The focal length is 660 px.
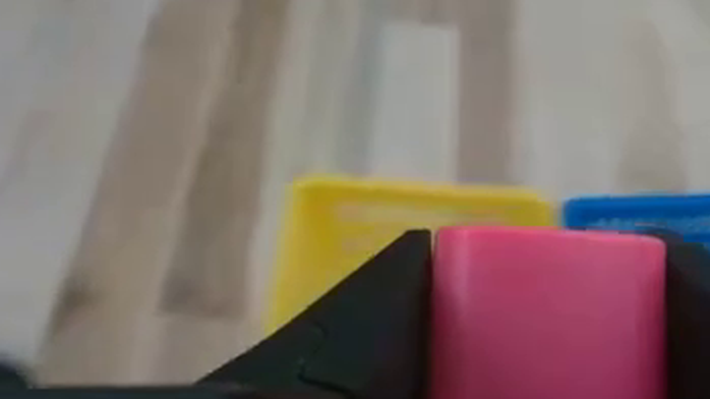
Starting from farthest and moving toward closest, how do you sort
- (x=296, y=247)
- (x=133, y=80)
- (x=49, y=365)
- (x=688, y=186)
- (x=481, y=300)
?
(x=133, y=80)
(x=688, y=186)
(x=49, y=365)
(x=296, y=247)
(x=481, y=300)

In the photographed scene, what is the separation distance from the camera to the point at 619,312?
3.31 inches

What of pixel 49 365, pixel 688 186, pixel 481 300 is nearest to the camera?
pixel 481 300

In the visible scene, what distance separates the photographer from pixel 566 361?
0.08 m

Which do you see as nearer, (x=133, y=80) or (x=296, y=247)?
(x=296, y=247)

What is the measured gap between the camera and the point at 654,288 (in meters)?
0.09

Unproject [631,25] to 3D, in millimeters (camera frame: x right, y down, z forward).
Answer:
(178, -112, 397)

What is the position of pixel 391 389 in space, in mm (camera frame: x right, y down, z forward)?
(4, 21, 76)

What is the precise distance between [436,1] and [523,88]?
0.08m

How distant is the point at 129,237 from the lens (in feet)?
1.10

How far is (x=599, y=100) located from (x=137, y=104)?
25.6cm

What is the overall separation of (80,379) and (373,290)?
10.25 inches

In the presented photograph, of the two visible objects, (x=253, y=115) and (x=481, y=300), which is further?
(x=253, y=115)

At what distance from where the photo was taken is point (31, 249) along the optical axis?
0.34m

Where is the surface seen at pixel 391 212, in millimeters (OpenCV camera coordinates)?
(18, 6, 301)

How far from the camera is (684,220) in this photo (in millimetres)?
283

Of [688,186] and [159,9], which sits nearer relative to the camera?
[688,186]

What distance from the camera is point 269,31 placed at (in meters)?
0.39

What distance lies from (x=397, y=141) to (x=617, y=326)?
11.03 inches

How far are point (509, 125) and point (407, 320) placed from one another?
0.981 ft

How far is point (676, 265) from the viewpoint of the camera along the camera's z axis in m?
0.09

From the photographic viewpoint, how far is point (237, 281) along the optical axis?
326 millimetres

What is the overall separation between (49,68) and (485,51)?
0.24m
